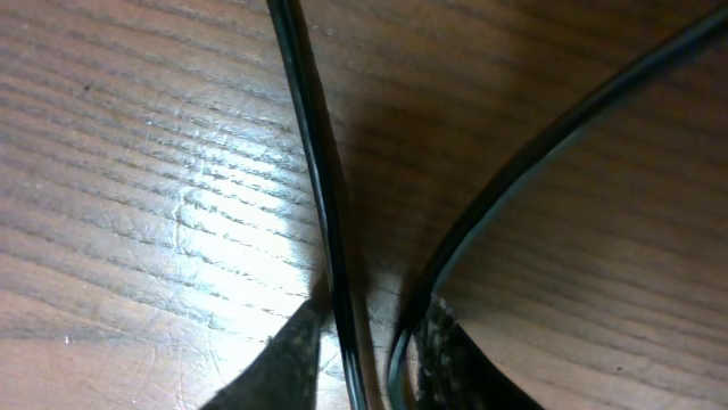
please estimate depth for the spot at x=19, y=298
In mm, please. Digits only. 102
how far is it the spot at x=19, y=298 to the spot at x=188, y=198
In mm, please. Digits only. 61
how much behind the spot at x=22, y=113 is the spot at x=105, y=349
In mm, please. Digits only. 22
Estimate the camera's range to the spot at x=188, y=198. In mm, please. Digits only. 89
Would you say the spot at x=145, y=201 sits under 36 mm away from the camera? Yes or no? No.
